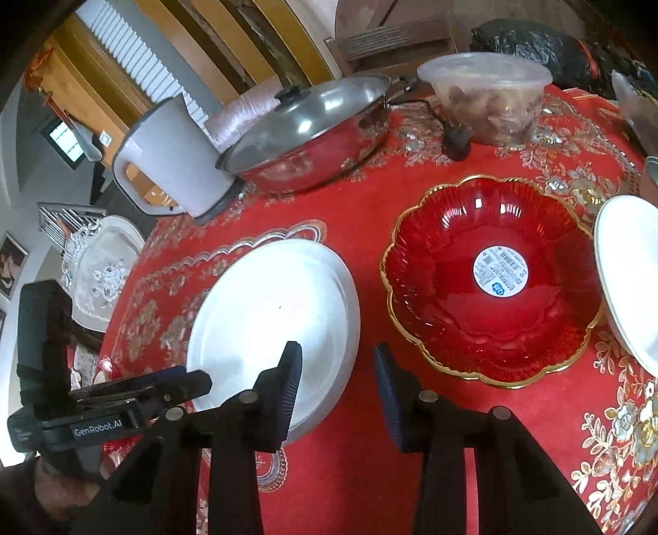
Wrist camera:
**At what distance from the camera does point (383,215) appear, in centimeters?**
23.8

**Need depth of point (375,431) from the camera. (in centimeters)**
14.4

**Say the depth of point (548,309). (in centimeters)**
12.5

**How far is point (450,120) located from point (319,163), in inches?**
6.8

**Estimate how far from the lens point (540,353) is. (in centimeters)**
10.6

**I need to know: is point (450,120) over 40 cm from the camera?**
No

